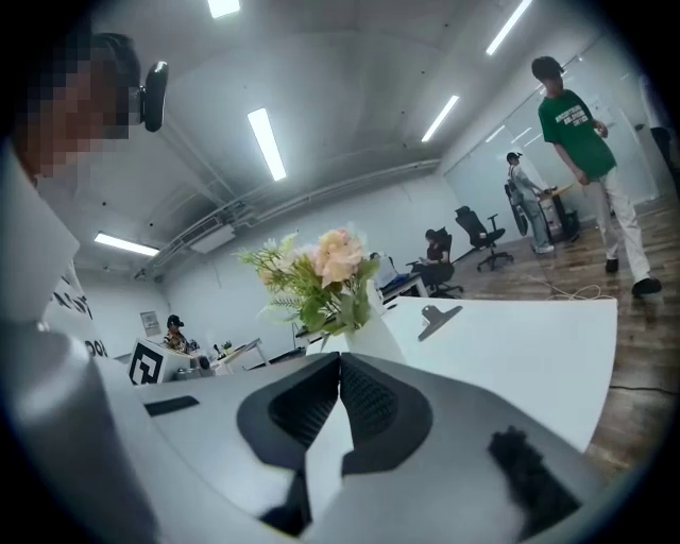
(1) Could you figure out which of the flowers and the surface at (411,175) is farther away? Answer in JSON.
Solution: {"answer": "surface at (411,175)"}
